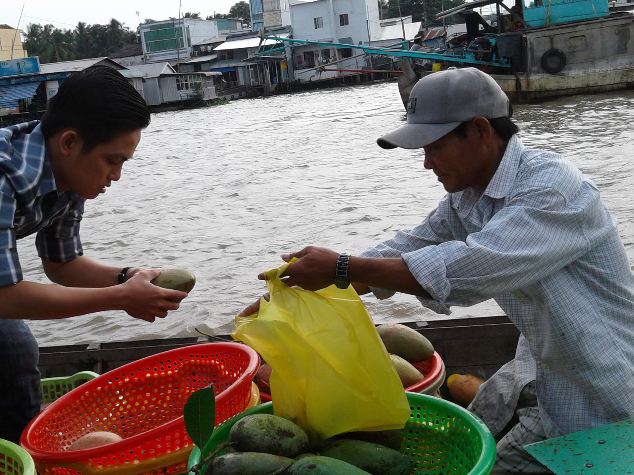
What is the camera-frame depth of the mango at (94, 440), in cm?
192.2
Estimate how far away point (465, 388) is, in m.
2.863
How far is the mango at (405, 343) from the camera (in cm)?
269.5
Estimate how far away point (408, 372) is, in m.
2.420
